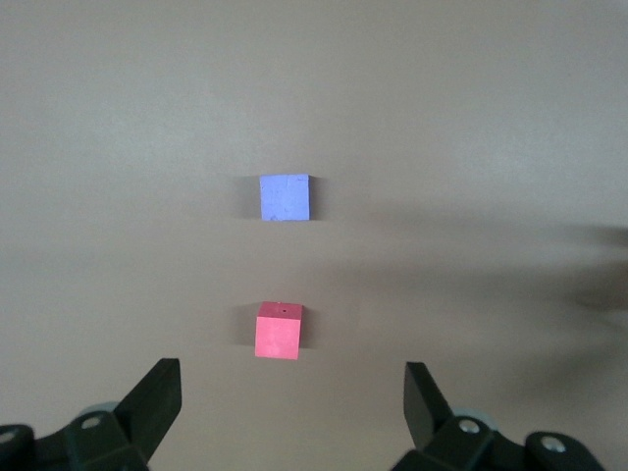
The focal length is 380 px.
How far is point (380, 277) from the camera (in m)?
0.569
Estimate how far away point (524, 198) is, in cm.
55.0
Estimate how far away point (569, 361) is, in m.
0.595
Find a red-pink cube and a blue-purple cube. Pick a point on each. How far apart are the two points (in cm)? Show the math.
Red-pink cube: at (278, 333), depth ~ 52.1 cm
Blue-purple cube: at (285, 193), depth ~ 48.7 cm
Offset in the image plane ~ 18.7 cm
Depth offset = 52.1 - 48.7 = 3.4 cm
Straight-line distance = sqrt(offset in the image plane**2 + depth offset**2) = sqrt(18.7**2 + 3.4**2) = 19.0 cm
